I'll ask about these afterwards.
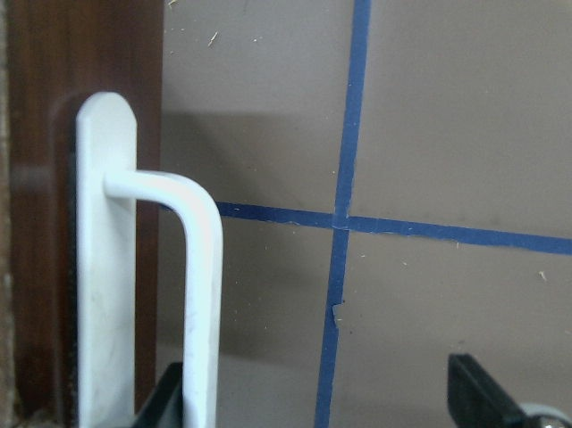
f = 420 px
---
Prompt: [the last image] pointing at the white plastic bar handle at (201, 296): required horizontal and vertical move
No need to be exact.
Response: 4 cm to the left, then 4 cm up

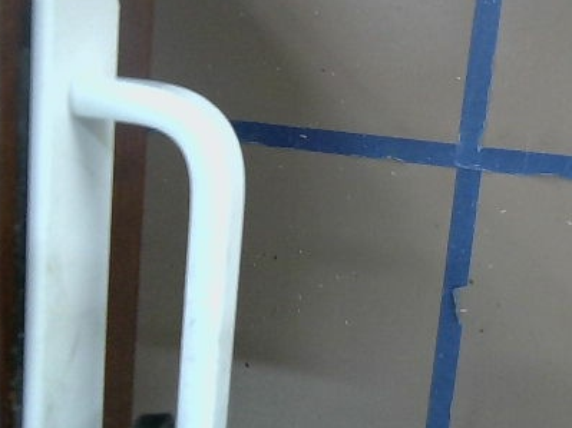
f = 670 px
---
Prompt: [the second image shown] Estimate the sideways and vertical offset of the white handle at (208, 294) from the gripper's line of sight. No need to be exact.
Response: 3 cm to the left, then 4 cm up

